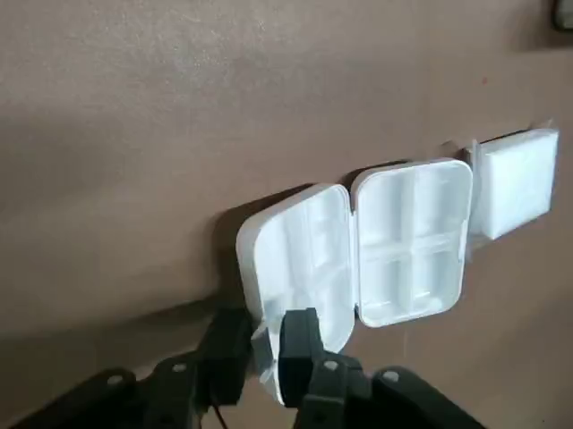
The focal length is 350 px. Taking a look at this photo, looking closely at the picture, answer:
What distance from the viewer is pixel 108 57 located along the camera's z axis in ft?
0.422

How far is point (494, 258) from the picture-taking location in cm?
33.0

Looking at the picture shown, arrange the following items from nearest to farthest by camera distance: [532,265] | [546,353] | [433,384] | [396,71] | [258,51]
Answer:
[258,51] → [396,71] → [433,384] → [532,265] → [546,353]

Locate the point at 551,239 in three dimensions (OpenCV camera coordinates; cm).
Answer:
(29.7, 2.4, 38.8)

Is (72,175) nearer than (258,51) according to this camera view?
Yes

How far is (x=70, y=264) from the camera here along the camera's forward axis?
142mm

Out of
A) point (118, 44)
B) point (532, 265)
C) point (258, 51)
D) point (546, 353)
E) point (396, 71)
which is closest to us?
point (118, 44)

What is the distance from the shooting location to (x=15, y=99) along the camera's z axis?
0.388 ft

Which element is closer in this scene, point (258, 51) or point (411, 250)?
point (258, 51)

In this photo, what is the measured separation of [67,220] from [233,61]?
9.6cm

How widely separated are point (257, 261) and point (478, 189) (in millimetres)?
189

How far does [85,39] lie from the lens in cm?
12.4

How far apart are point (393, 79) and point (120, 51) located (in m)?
0.146

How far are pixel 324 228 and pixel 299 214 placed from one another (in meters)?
0.023

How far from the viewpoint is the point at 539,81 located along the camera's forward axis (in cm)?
28.4

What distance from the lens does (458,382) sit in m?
0.367

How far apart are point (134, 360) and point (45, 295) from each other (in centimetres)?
5.3

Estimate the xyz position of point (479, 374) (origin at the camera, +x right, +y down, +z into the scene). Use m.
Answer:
(0.216, 0.177, 0.390)

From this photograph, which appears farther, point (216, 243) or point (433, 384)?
point (433, 384)

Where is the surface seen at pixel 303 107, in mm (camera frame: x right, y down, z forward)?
(8, -57, 177)

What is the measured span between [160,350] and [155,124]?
110 mm

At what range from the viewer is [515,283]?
37.1 centimetres

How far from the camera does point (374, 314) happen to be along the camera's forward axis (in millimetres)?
234
